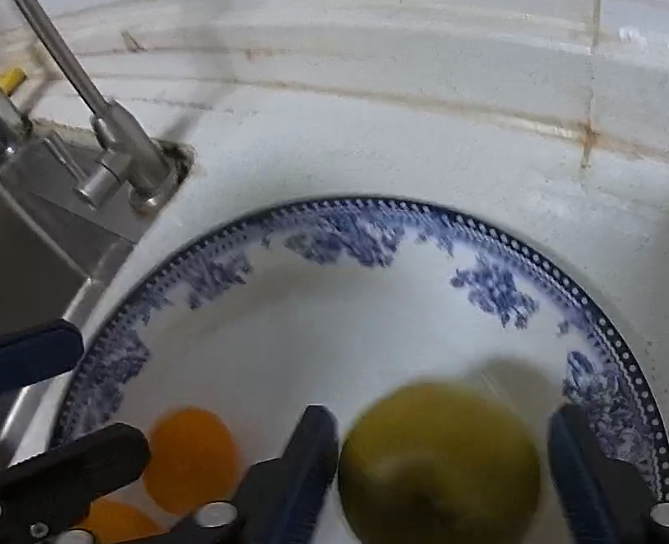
How much is the distance from the point at (571,177) to the blurred yellow fruit at (438,480)?
(1) 13.9cm
(2) 23.9cm
(1)
Give the depth of the blurred yellow fruit at (438,480) relative to the camera.
(1) 9.8cm
(2) 16.7cm
(1)
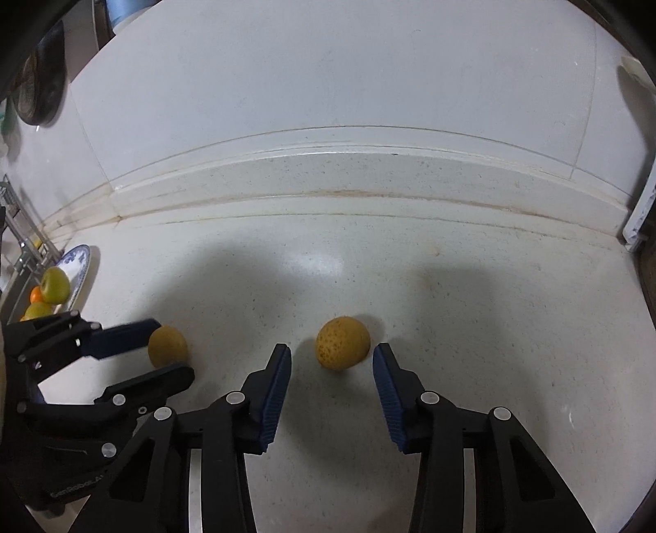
How much is the distance from the point at (491,288) to the speckled yellow fruit at (342,342)?
(1) 23.4cm
(2) 11.3cm
(3) 48.7cm
(2)
Give the depth of the speckled yellow fruit at (342,342) relative to the camera.
(1) 21.8cm
(2) 6.0cm
(3) 11.4cm
(3)
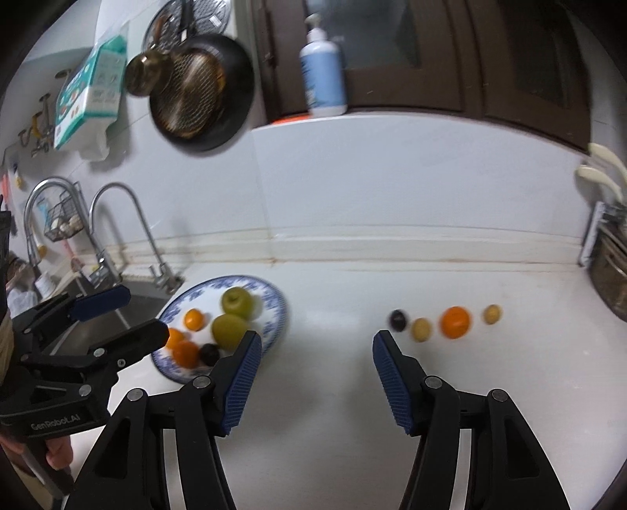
How much is the distance from the white counter at (333,412) to the small yellowish fruit at (421,328)?
(1) 14.0cm
(2) 30.6cm
(1)
Give the depth of the sink at (133,310) relative to the camera.
(1) 85.9cm
(2) 176.0cm
(3) 42.0cm
(4) 360.3cm
(3)
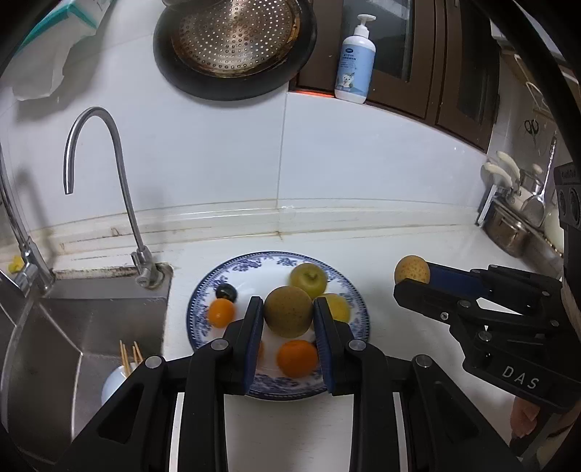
How much is the distance from the blue-patterned white plate at (203,301) to the brown-green pear at (288,316)?
(1) 76.8cm
(2) 8.9cm
(3) 18.3cm
(4) 37.5cm
(3)
Give the depth of the point at (180,301) relative to the camera.
(1) 41.0cm
(2) 26.7cm
(2)
